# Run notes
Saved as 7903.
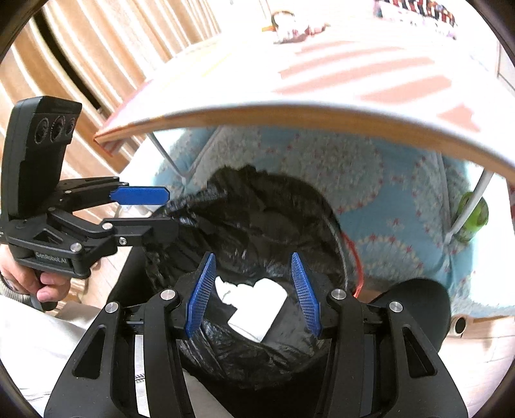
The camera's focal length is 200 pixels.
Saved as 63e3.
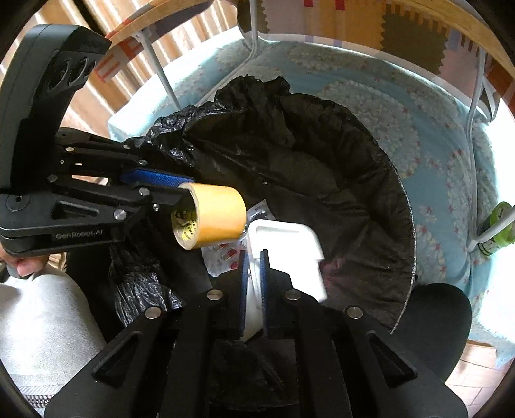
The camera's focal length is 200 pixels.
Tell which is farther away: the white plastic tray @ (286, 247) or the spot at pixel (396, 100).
The spot at pixel (396, 100).
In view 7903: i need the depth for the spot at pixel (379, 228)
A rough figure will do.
263 millimeters.
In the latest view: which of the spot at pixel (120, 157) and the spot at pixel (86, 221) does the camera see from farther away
The spot at pixel (120, 157).
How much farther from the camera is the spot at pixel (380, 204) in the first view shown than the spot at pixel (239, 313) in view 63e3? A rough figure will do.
205 millimeters.
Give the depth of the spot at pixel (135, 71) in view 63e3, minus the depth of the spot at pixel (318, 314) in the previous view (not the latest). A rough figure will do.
652 millimeters.
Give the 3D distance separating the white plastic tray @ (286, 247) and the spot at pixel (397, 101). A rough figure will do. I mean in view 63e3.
331 millimeters.
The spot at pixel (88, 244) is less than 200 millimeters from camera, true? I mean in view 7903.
Yes.
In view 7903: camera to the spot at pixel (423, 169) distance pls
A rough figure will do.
267 millimeters.
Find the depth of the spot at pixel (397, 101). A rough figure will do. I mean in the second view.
243 millimeters.
